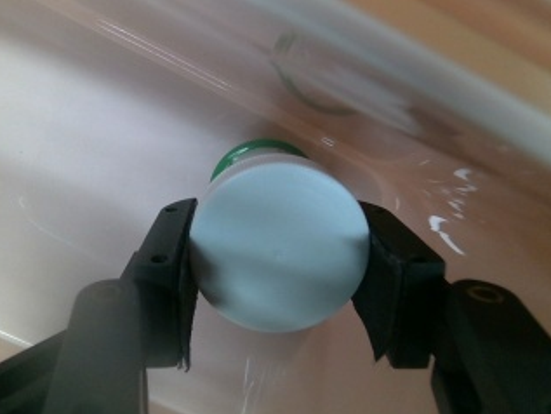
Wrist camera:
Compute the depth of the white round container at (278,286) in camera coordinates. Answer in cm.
8.6 centimeters, roughly.
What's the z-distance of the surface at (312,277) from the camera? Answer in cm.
Roughly 8.7 centimeters.
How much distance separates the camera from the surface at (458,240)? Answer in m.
It's roughly 0.175 meters from the lens.
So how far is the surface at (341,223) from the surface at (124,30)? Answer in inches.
I'd say 4.5 inches.
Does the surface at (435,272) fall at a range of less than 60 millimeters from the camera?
no
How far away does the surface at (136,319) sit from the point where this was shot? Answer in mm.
About 60 millimeters.
